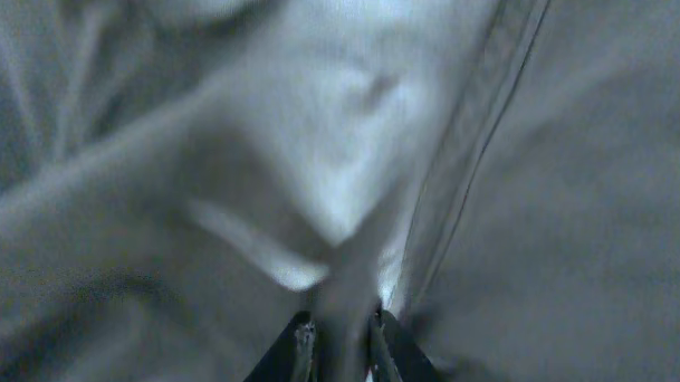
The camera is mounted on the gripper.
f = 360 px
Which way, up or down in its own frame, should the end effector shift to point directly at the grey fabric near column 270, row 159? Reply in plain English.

For pointing at the grey fabric near column 270, row 159, the required vertical shift in the gripper's frame is up.

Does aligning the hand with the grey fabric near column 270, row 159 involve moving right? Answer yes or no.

no

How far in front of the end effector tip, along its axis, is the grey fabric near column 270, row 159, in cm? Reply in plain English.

Along the gripper's pointing direction, the grey fabric near column 270, row 159 lies ahead of the fingertips by 3.1cm.

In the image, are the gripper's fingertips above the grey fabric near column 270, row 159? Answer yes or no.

No.

